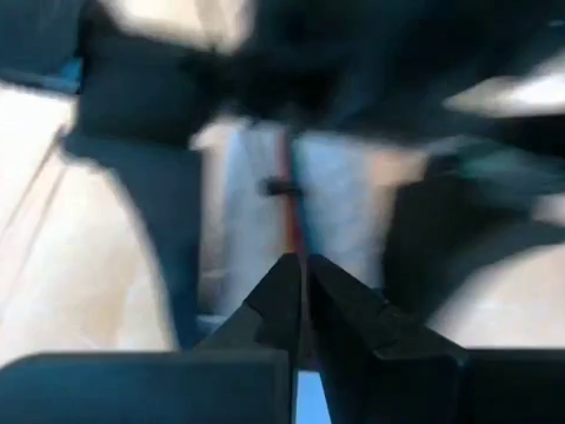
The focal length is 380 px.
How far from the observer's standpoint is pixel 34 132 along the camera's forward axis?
188 millimetres

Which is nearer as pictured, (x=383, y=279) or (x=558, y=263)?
(x=383, y=279)

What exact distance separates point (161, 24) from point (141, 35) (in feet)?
0.637

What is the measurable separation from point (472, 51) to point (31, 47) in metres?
0.085

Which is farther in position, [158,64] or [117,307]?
[117,307]

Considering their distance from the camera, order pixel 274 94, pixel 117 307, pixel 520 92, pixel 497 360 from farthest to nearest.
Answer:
pixel 520 92 → pixel 117 307 → pixel 274 94 → pixel 497 360

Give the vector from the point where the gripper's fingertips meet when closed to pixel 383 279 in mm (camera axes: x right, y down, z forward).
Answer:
(27, 4, 18)

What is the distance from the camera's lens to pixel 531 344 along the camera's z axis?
0.190 meters

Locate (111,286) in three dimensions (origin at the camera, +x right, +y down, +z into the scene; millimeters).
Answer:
(-73, 32, 160)

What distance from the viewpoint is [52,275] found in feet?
0.516

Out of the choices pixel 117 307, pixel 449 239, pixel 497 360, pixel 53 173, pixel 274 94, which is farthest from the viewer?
pixel 53 173

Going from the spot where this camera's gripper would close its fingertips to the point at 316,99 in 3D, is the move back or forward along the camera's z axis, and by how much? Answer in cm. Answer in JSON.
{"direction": "back", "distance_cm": 1.8}

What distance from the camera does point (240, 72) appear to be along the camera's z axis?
8.6 cm

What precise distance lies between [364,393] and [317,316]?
2.7 centimetres

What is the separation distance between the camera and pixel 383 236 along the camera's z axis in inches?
5.38

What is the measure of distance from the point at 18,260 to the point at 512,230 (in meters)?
0.181

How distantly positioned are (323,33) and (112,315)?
135mm

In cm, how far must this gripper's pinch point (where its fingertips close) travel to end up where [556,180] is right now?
7.6

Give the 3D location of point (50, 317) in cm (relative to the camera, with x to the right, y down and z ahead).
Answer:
(-9.3, 4.2, 15.0)

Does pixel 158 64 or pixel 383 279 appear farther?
pixel 383 279

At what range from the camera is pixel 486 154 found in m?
0.110

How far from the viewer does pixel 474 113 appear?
10.2 centimetres

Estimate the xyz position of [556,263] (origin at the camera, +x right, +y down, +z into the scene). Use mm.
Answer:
(151, 28, 217)

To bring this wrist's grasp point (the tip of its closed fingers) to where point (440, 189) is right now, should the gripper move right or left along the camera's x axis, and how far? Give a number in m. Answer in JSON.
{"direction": "right", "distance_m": 0.042}

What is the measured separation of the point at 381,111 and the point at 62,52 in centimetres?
6.8

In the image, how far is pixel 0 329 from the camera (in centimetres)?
14.4

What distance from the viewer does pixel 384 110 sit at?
0.091 meters
